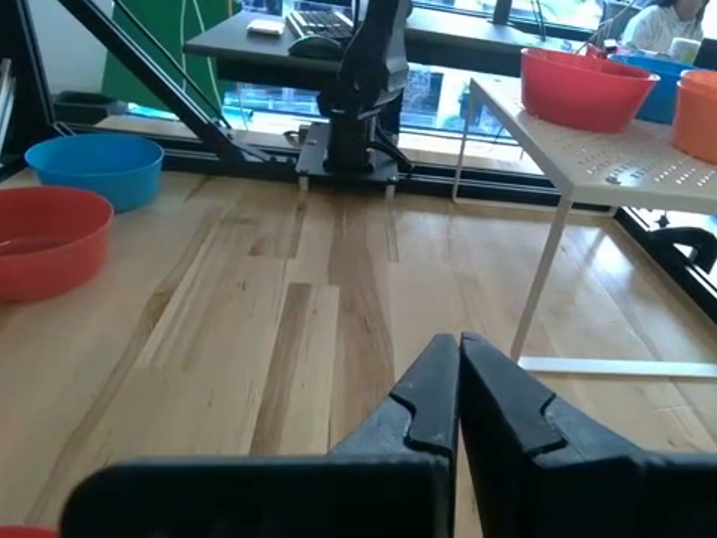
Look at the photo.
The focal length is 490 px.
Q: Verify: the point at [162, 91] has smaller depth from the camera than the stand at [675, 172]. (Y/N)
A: N.
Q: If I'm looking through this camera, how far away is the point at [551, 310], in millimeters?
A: 427 millimeters.
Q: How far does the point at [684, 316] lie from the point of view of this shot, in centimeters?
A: 43.6 centimeters.
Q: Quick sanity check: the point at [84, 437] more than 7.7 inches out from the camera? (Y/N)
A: Y.
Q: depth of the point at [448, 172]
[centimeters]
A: 65.4 centimeters.
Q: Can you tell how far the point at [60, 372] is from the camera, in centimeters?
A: 33.2 centimeters.
